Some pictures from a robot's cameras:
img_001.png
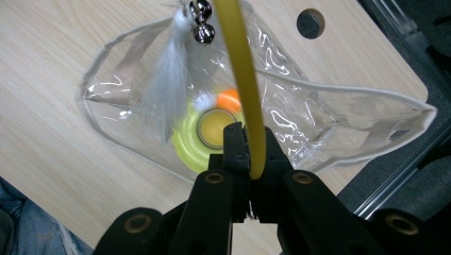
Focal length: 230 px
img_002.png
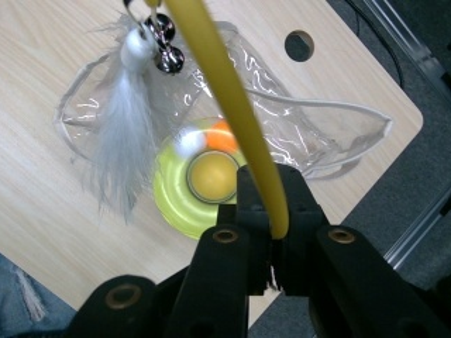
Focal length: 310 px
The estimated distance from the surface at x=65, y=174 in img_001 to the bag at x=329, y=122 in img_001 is 44.5 cm.
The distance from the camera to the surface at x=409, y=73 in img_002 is 122.5 cm.
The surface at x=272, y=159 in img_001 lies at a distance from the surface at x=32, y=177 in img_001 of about 42.2 cm.
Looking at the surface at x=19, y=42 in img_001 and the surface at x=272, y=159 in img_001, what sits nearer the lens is the surface at x=272, y=159 in img_001.
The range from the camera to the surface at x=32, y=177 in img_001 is 35.5 cm.
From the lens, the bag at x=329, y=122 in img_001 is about 40.2 cm away.
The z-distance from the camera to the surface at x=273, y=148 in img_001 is 9.1 cm.
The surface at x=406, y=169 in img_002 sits 124.1 cm from the camera.
